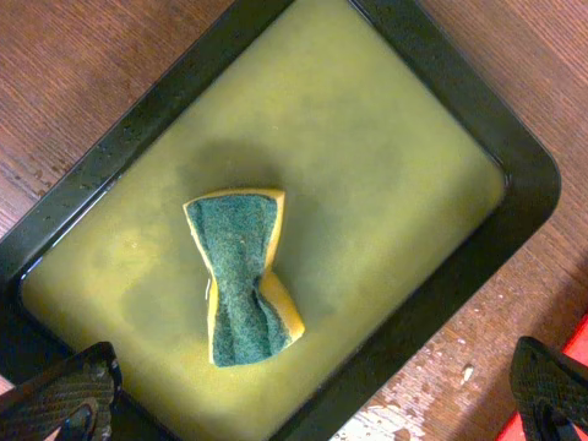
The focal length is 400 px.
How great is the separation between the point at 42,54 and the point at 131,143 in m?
0.076

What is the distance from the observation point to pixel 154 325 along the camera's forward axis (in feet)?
0.783

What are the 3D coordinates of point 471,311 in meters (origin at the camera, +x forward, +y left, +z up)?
(0.249, -0.115, -0.059)

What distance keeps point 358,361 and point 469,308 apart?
0.081 meters

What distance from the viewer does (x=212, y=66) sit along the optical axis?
0.217 metres

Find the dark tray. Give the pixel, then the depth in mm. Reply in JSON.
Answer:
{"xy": [513, 159], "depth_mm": 226}

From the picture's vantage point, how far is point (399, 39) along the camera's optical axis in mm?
225

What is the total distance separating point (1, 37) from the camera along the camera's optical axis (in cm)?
22.7

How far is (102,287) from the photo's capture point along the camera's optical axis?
0.772 ft

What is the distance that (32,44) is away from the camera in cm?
22.8

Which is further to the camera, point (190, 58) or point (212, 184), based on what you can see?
point (212, 184)

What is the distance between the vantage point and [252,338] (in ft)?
0.696

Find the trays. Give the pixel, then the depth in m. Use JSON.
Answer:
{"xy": [418, 314], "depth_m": 0.224}

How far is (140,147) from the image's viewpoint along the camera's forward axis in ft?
0.736

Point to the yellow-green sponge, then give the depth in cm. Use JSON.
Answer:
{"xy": [241, 276], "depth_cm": 21.0}

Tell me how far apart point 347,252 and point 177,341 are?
0.374ft

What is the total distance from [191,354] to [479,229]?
19.1 cm

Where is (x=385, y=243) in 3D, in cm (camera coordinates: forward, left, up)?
(24.0, -5.6, -1.4)

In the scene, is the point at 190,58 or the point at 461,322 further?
the point at 461,322
